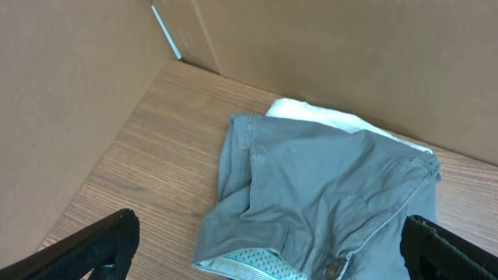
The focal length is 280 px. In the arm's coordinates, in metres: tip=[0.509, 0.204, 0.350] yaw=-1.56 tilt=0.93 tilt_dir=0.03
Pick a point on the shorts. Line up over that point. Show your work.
Shorts: pixel (326, 195)
Spot straight below the gripper: (274, 255)
Gap right in the image ≈ 0.070 m
Gap up in the image ≈ 0.073 m
Image right, in the arm's axes = (cos(yaw), sin(yaw)) = (cos(-1.56), sin(-1.56)) = (0.011, -1.000)
Image up, in the arm's axes = (-sin(yaw), cos(yaw)) = (1.000, 0.011)
Move = gap right * image right + gap up * image up = 0.070 * (0.011, -1.000) + 0.073 * (1.000, 0.011) = (0.074, -0.069) m
New position = tip + move = (0.509, 0.204) + (0.074, -0.069) = (0.583, 0.135) m
Length of the move = sqrt(0.074^2 + (-0.069)^2) = 0.101 m
Lined up before moving (within 0.02 m)? 0.101 >= 0.02, so no
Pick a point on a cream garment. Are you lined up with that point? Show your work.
Cream garment: pixel (331, 117)
Spot straight below the gripper: (274, 255)
Gap right in the image ≈ 0.089 m
Gap up in the image ≈ 0.202 m
Image right, in the arm's axes = (cos(yaw), sin(yaw)) = (cos(-1.56), sin(-1.56)) = (0.011, -1.000)
Image up, in the arm's axes = (-sin(yaw), cos(yaw)) = (1.000, 0.011)
Move = gap right * image right + gap up * image up = 0.089 * (0.011, -1.000) + 0.202 * (1.000, 0.011) = (0.203, -0.087) m
New position = tip + move = (0.509, 0.204) + (0.203, -0.087) = (0.712, 0.117) m
Length of the move = sqrt(0.203^2 + (-0.087)^2) = 0.221 m
Lined up (within 0.02 m)? 0.221 >= 0.02, so no
